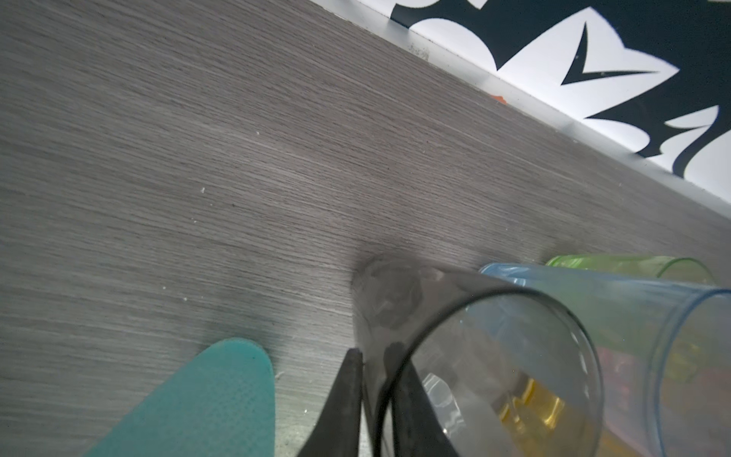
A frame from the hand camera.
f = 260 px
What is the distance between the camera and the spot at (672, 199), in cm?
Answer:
About 31.7 cm from the camera.
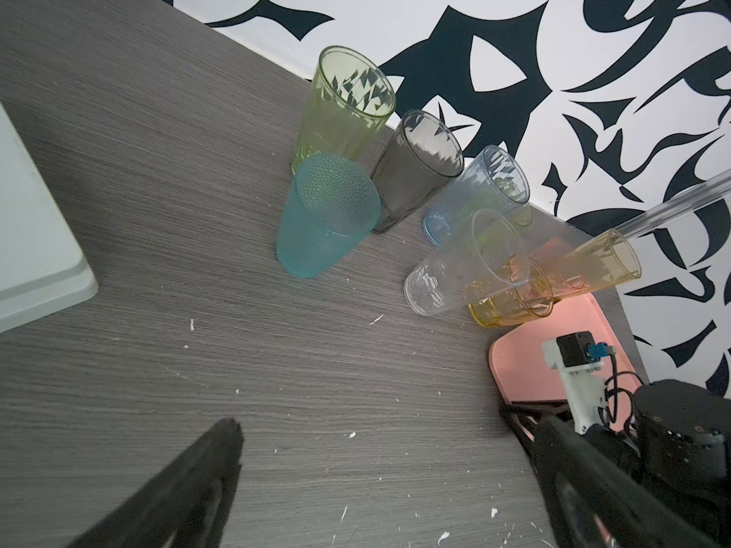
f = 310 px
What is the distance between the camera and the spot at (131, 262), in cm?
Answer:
About 27.9 cm from the camera.
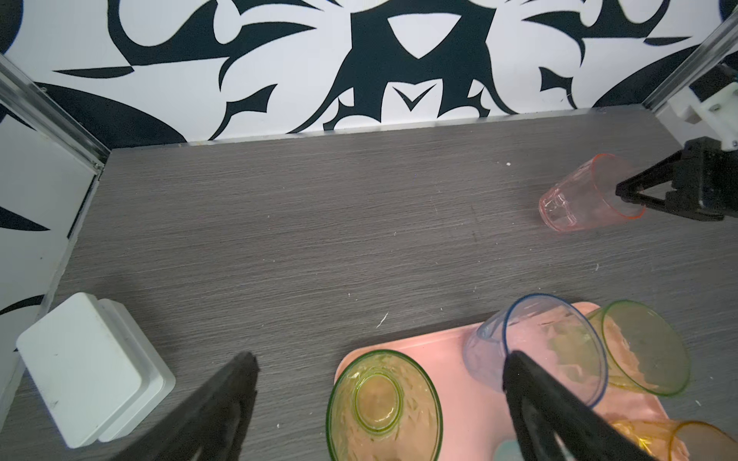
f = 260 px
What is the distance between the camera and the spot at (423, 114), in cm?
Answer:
About 54.6 cm from the camera.
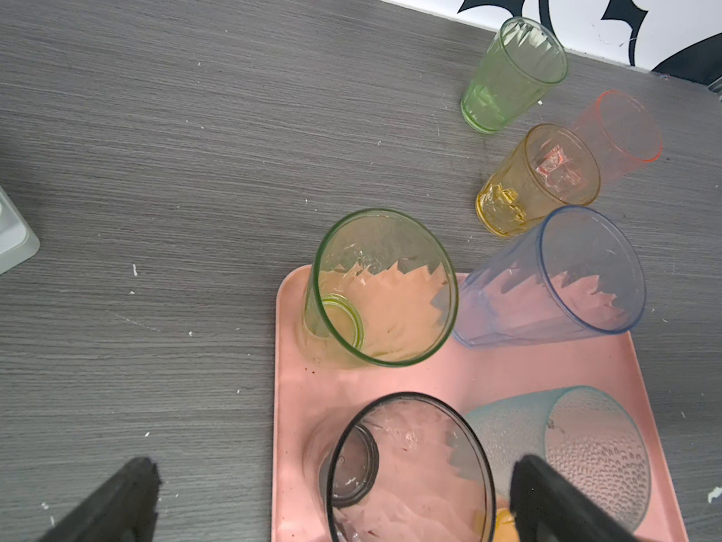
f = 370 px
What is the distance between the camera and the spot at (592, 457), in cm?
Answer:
About 24.0 cm from the camera.
